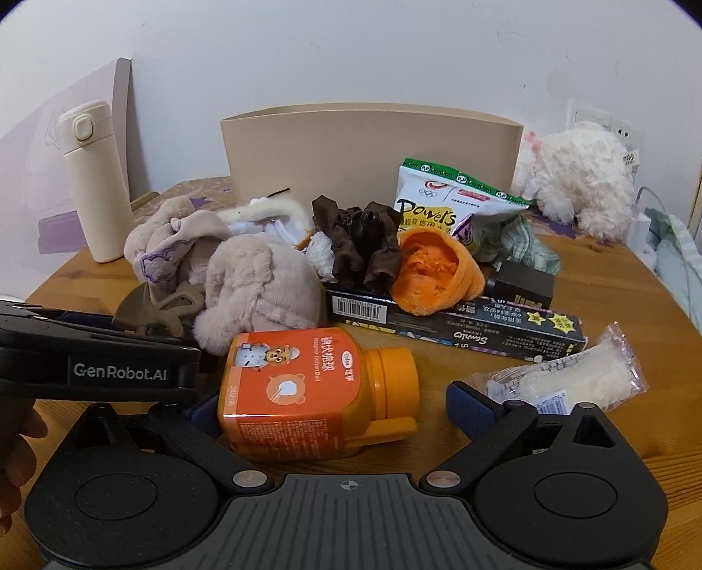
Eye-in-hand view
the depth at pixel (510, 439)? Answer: Roughly 6.8 centimetres.
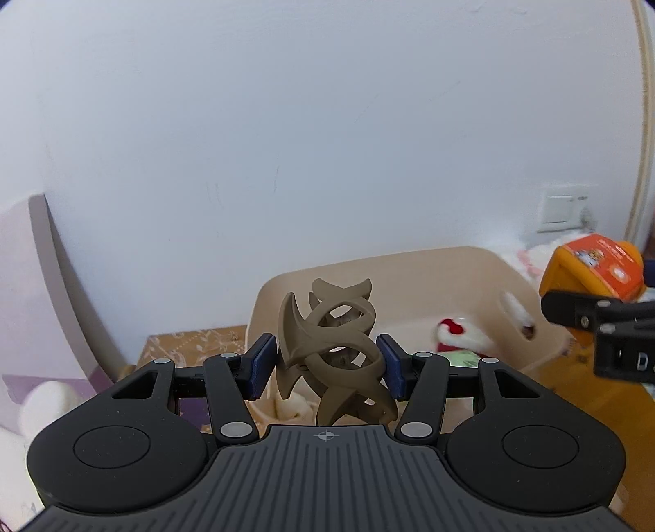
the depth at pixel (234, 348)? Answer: Roughly 41.9 centimetres.
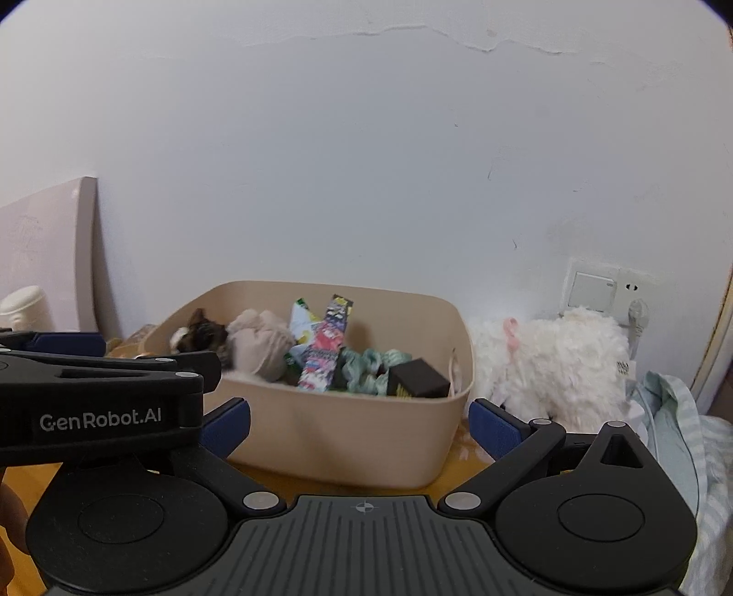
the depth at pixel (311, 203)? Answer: Roughly 38.0 centimetres.
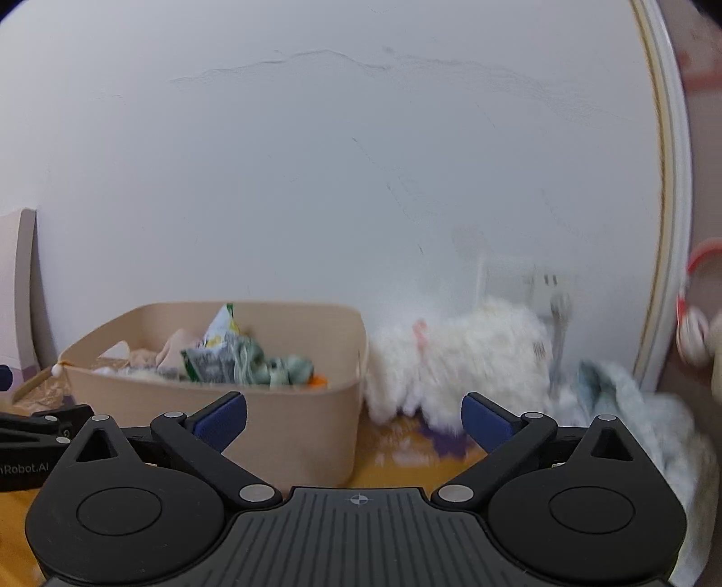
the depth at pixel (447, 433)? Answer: Roughly 32.7 centimetres.
